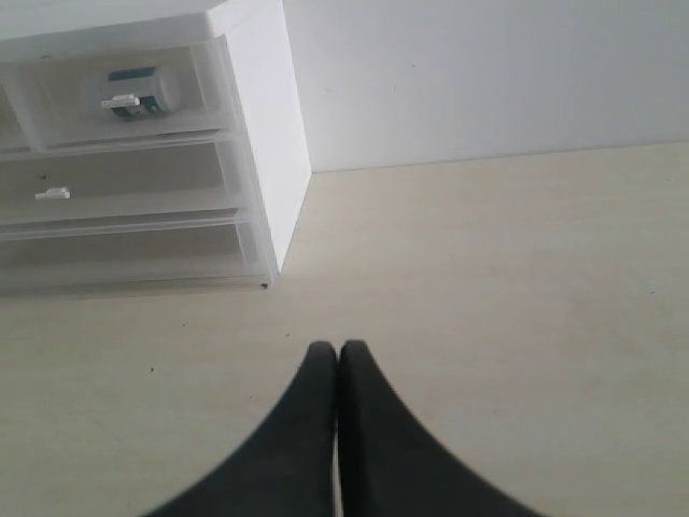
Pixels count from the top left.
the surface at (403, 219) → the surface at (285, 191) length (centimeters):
13
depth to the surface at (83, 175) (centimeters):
46
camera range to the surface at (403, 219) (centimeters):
56
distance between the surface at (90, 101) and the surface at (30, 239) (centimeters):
17
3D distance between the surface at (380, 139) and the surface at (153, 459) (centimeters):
44
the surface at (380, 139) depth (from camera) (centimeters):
66
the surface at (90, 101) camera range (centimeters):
43
